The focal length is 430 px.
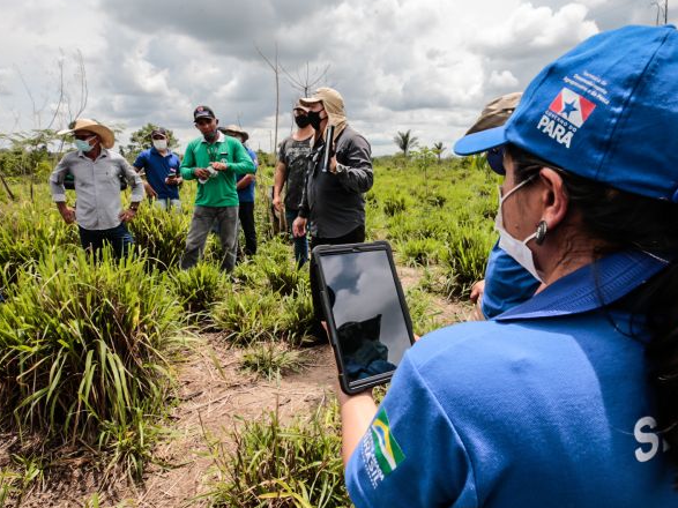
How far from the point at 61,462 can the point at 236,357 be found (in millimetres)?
1307

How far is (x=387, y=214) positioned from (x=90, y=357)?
7.22m

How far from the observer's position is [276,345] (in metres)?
3.73

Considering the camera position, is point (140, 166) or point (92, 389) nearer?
point (92, 389)

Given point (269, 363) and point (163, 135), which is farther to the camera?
point (163, 135)

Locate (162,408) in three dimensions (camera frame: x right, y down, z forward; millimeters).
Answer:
(-1114, 983, 2847)

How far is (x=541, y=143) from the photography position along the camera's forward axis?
0.70m

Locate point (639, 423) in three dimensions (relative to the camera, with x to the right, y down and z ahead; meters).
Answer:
(0.44, 0.25, 0.59)

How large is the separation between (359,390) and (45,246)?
440 cm

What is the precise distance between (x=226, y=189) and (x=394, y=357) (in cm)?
406

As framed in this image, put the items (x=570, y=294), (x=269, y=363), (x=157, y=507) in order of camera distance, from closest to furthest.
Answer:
1. (x=570, y=294)
2. (x=157, y=507)
3. (x=269, y=363)

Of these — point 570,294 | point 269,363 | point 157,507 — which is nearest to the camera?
point 570,294

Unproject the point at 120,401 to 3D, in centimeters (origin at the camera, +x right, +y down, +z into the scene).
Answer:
(-123, 84, 256)

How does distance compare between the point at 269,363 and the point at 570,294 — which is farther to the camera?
the point at 269,363

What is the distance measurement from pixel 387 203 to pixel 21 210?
630cm

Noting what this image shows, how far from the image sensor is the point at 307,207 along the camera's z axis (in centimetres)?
393

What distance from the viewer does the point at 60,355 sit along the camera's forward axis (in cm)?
257

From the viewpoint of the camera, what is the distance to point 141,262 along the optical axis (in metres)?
3.24

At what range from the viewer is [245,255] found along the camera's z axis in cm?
604

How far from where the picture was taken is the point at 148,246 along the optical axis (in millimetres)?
5351

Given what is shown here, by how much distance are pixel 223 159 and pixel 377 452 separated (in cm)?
493

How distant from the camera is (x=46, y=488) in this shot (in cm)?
237

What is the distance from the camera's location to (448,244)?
539 centimetres
